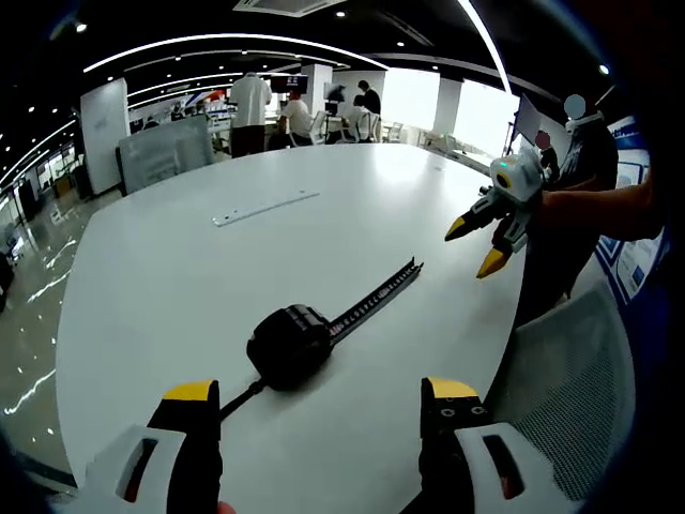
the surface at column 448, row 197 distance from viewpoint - 71 cm
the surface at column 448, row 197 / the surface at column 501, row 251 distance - 55 cm
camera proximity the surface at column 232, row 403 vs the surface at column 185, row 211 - The surface at column 232, row 403
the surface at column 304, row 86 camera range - 283 cm
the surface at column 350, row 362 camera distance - 25 cm
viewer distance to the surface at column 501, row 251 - 25 cm
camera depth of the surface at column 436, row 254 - 43 cm
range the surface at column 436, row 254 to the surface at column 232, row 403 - 44 cm
